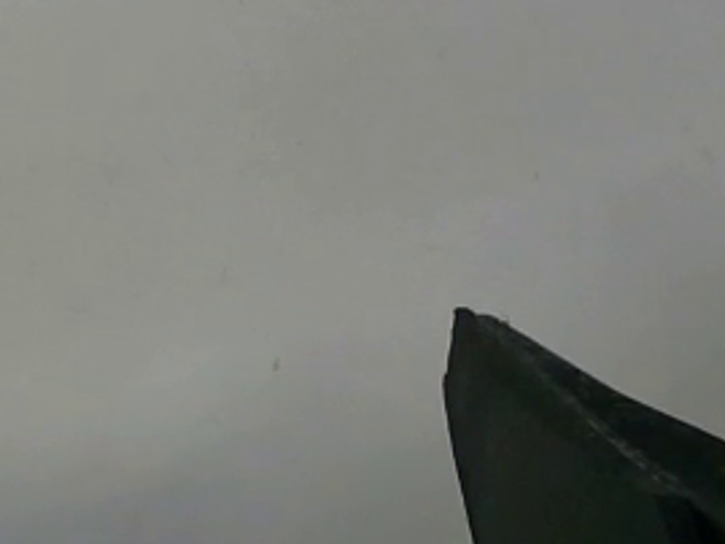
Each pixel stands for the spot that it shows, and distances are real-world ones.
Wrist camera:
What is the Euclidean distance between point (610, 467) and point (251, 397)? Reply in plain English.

The distance is about 26.9 cm.

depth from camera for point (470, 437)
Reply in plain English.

14.0 cm, roughly.

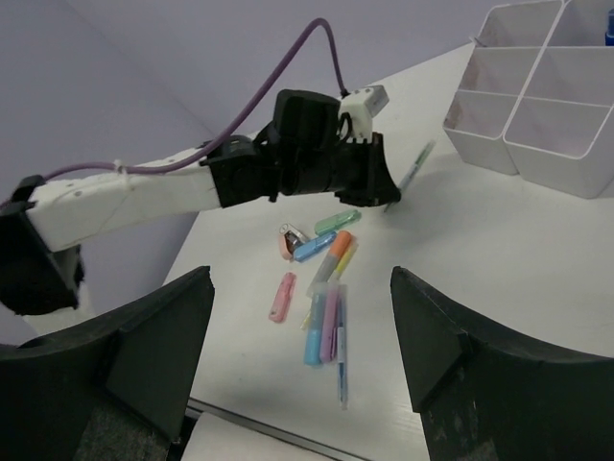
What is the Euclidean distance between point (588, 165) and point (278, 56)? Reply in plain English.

The distance is about 68.4 cm.

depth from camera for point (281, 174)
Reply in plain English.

41.7 cm, roughly.

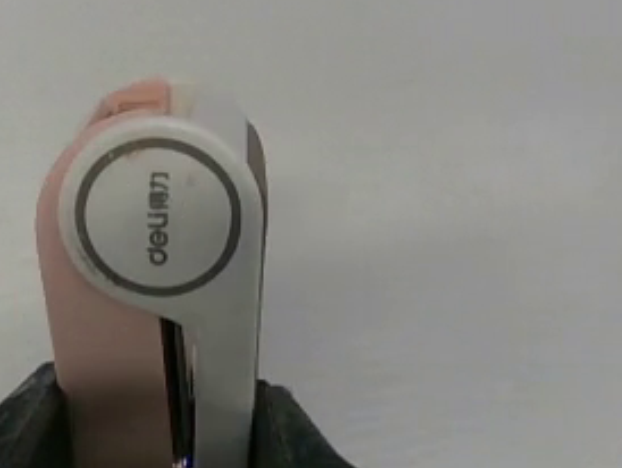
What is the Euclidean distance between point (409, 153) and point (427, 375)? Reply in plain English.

The distance is about 6.5 cm.

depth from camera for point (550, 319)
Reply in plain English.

27.6 cm, roughly.

